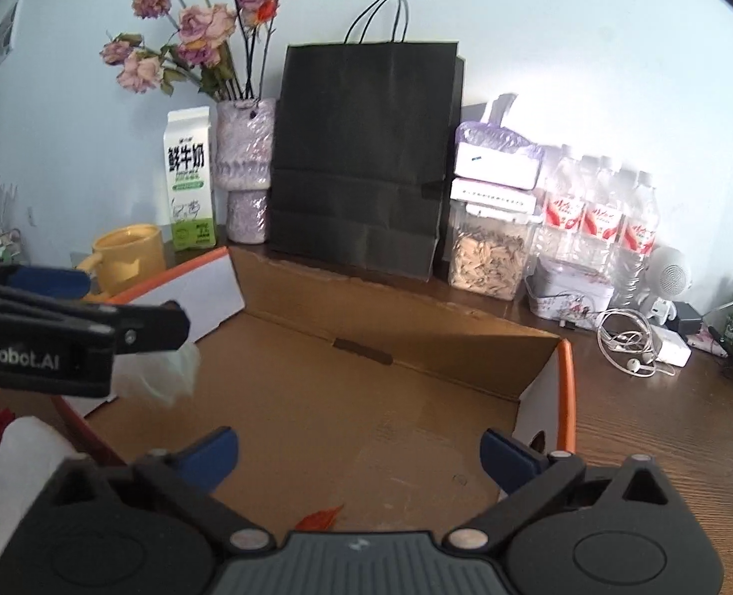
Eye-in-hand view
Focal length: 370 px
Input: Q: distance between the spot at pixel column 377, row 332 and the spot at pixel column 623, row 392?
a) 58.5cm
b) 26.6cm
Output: b
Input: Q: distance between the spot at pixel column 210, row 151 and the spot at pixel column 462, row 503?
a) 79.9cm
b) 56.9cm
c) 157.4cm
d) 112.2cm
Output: b
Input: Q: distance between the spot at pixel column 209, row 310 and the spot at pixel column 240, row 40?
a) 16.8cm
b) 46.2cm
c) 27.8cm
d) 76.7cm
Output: b
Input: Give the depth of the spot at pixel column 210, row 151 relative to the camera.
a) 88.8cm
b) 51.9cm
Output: b
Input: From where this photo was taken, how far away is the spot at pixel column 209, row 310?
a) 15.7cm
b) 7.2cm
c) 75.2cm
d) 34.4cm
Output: d
